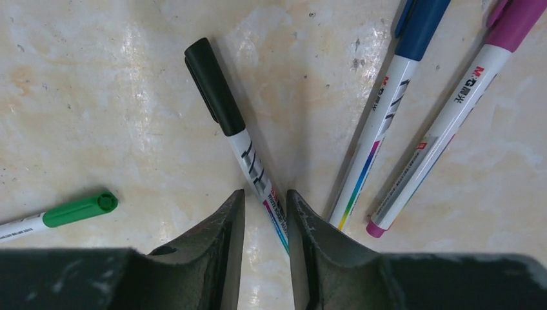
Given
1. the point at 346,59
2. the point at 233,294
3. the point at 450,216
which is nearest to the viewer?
the point at 233,294

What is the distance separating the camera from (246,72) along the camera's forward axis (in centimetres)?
12.6

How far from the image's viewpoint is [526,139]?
0.13 meters

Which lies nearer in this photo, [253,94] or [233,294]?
[233,294]

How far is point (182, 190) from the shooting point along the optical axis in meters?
0.15

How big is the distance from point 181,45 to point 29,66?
3.02 inches

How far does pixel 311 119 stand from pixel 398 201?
5.9 cm

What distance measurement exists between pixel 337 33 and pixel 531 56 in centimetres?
8.1

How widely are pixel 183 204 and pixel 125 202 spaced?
0.114 ft

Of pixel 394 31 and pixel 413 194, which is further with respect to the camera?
pixel 413 194

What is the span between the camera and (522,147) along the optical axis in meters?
0.13

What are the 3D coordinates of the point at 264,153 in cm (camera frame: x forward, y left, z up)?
(14.2, 0.5, 0.2)

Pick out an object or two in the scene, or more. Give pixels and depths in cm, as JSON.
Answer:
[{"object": "blue marker", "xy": [386, 123], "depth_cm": 12.1}, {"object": "pink marker", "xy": [446, 110], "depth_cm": 11.9}, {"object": "black marker", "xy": [217, 90], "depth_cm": 12.0}]

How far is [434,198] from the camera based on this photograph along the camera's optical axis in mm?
146

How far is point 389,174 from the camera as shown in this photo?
0.14 metres

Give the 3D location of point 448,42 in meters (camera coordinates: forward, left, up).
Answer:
(0.114, -0.072, 0.047)

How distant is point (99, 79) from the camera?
0.13m

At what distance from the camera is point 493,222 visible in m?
0.15
